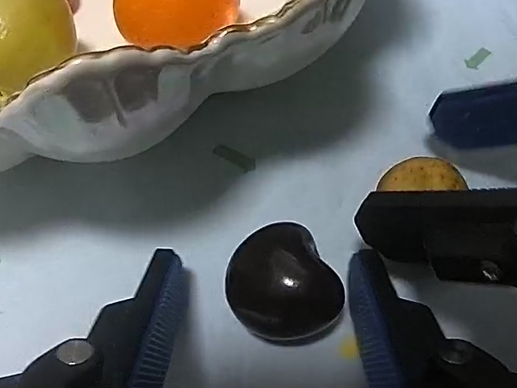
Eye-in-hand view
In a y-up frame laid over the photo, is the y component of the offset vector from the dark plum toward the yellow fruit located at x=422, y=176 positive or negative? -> positive
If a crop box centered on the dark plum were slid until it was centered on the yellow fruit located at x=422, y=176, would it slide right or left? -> right
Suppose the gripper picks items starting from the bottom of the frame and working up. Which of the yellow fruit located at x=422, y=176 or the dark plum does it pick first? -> the dark plum
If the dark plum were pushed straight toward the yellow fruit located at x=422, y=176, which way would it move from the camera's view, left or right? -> right
